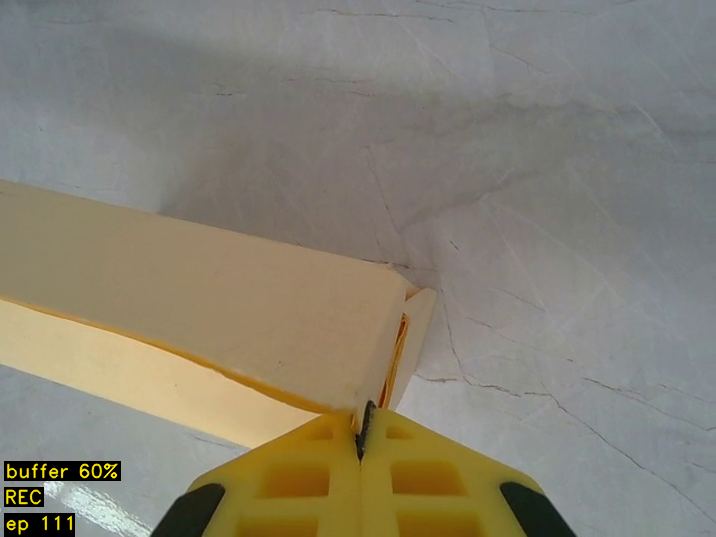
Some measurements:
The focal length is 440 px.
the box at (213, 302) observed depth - 4.3 inches
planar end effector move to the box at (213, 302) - 1.4 inches left, 0.7 inches up
